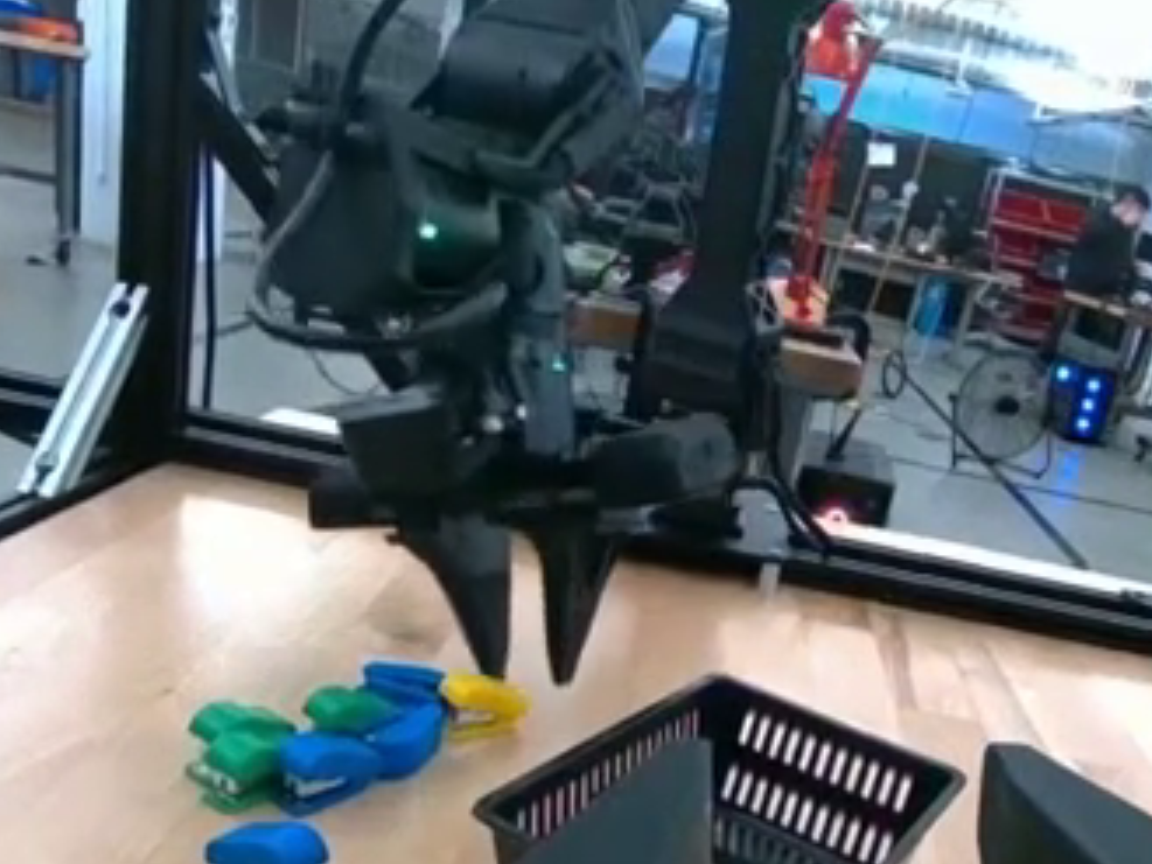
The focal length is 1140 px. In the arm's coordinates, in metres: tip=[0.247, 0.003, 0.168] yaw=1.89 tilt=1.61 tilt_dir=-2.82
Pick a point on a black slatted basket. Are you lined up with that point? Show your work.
Black slatted basket: at (831, 799)
Going straight down, the gripper lands: below the image
Gap right in the image ≈ 0.054 m
Gap up in the image ≈ 0.304 m
Image right, in the arm's axes = (cos(yaw), sin(yaw)) = (cos(1.89), sin(1.89)) = (-0.314, 0.949)
Image up, in the arm's axes = (-sin(yaw), cos(yaw)) = (-0.949, -0.314)
Move = gap right · image right + gap up · image up = 0.054 · (-0.314, 0.949) + 0.304 · (-0.949, -0.314) = (-0.305, -0.044) m
Goal = tip + move = (0.247, 0.003) + (-0.305, -0.044) = (-0.058, -0.041) m
Length of the move = √((-0.305)² + (-0.044)²) = 0.308 m
Lined up (within 0.02 m)? 0.308 ≥ 0.02, so no
